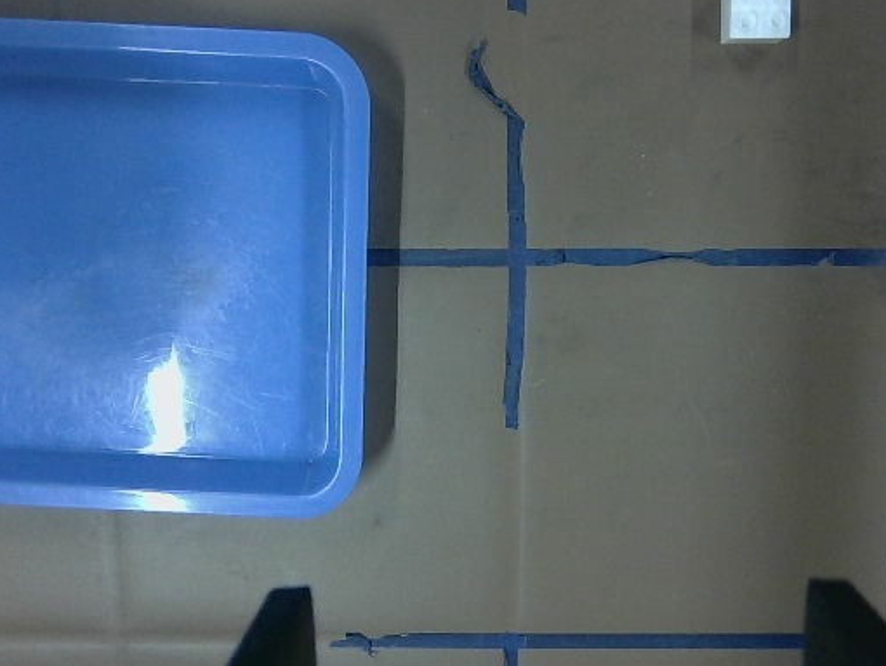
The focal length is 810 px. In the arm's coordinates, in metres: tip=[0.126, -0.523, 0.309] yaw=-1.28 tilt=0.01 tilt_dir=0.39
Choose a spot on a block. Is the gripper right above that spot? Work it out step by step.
Block: pixel (756, 4)
Going straight down, the gripper lands at: (517, 354)
Gap right in the image ≈ 0.127 m
Gap up in the image ≈ 0.185 m
Image right, in the arm's axes = (cos(yaw), sin(yaw)) = (cos(-1.28), sin(-1.28)) = (0.287, -0.958)
Image up, in the arm's axes = (-sin(yaw), cos(yaw)) = (0.958, 0.287)
Move = gap right × image right + gap up × image up = 0.127 × (0.287, -0.958) + 0.185 × (0.958, 0.287) = (0.214, -0.069) m
Target = tip + move = (0.126, -0.523) + (0.214, -0.069) = (0.340, -0.592) m
Length of the move = √(0.214² + (-0.069)²) = 0.225 m
Lined up (within 0.02 m)? 0.225 ≥ 0.02, so no
